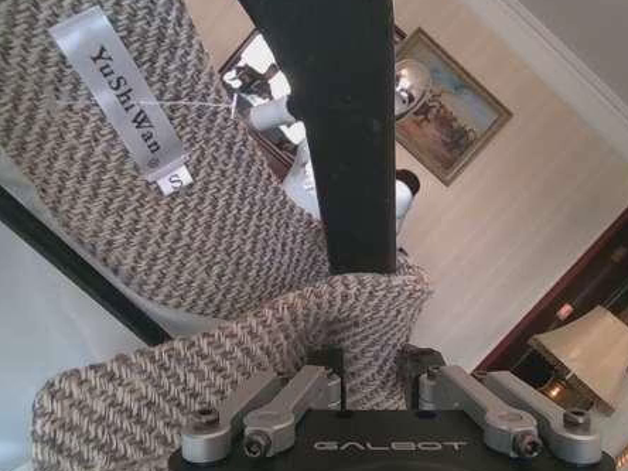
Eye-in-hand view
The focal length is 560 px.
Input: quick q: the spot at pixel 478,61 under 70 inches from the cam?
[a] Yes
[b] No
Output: b
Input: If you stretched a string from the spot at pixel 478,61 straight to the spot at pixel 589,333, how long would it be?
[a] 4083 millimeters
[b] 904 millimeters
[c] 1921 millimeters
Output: c
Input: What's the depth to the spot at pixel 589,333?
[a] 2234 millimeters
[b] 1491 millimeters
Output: a
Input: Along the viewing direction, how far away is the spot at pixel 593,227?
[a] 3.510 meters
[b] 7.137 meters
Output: a
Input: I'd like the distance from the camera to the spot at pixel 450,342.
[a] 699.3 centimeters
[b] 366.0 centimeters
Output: b
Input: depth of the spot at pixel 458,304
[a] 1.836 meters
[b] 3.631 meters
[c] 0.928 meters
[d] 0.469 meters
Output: b
